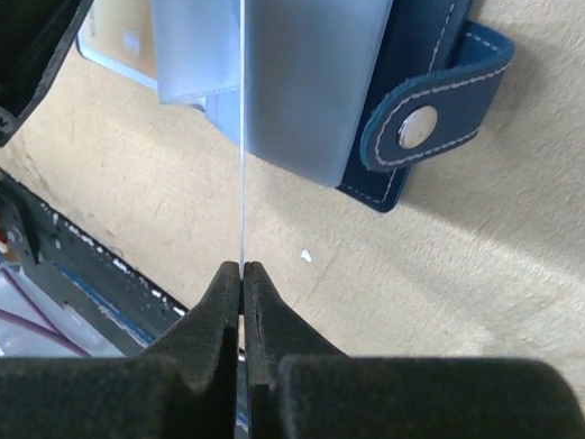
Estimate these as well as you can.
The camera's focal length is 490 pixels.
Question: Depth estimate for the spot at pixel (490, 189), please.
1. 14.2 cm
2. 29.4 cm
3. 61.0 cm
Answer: 1. 14.2 cm

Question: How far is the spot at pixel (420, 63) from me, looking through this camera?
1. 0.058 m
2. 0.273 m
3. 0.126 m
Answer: 3. 0.126 m

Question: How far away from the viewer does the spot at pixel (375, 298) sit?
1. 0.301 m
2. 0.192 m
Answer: 2. 0.192 m

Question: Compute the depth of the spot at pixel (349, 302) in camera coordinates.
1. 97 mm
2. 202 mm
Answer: 2. 202 mm

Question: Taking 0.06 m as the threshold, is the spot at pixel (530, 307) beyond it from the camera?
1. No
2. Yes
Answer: 2. Yes

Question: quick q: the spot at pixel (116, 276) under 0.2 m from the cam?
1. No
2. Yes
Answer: 1. No

